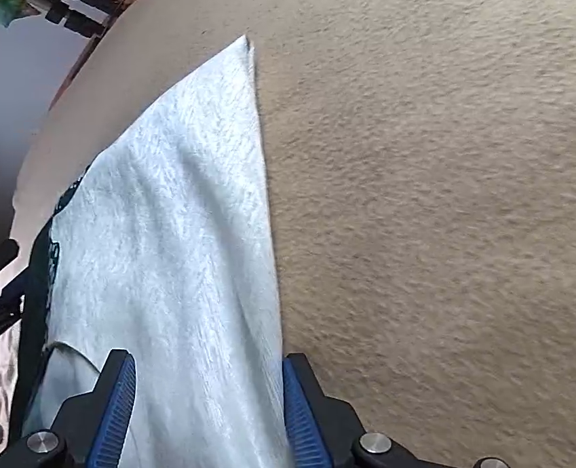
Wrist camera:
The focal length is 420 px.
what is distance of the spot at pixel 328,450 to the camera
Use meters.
Around 0.075m.
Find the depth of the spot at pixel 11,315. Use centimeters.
The spot at pixel 11,315 sits about 29.7cm away.
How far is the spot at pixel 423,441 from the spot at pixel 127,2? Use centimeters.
It's about 48.9cm.
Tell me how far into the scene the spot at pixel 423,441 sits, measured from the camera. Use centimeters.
9.3cm or so.
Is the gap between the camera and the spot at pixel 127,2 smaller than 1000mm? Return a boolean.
true
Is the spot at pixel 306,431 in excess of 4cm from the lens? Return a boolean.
true
